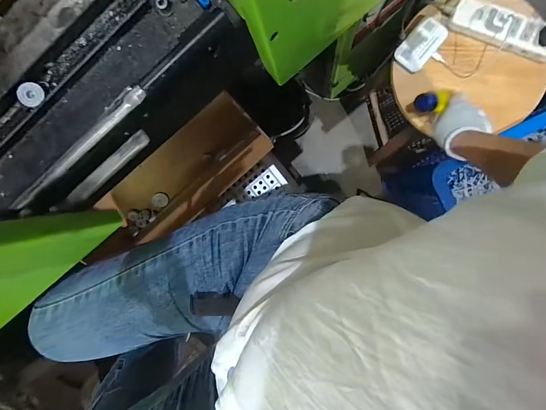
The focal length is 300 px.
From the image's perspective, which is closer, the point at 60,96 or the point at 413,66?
the point at 60,96

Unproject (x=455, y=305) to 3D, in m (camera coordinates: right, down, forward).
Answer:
(0.070, 0.039, 0.117)

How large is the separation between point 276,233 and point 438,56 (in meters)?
0.521

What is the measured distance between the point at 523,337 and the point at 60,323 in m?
0.475

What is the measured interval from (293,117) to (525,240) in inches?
38.71

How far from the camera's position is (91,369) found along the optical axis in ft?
2.148

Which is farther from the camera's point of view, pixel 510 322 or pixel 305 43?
pixel 305 43

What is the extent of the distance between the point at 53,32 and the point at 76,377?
0.642m

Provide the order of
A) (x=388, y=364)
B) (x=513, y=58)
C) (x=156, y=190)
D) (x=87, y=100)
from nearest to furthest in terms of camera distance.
(x=388, y=364)
(x=87, y=100)
(x=513, y=58)
(x=156, y=190)

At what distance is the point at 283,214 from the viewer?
0.396 metres

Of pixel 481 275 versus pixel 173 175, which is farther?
pixel 173 175

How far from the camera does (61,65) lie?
0.382 metres

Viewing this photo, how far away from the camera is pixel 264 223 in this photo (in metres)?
0.402

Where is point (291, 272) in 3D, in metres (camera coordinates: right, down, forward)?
(0.017, 0.062, 0.278)

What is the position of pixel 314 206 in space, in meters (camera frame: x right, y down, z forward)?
(0.053, 0.002, 0.391)

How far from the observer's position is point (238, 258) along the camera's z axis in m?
0.382

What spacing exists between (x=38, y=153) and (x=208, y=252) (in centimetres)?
25.5

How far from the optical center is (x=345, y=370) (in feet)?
0.447

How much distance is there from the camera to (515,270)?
11.3 cm

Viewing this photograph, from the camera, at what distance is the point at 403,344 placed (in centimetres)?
12.3

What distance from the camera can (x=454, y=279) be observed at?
0.123m

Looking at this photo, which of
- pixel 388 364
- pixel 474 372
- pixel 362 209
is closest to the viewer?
pixel 474 372

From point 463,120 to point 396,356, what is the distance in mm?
483
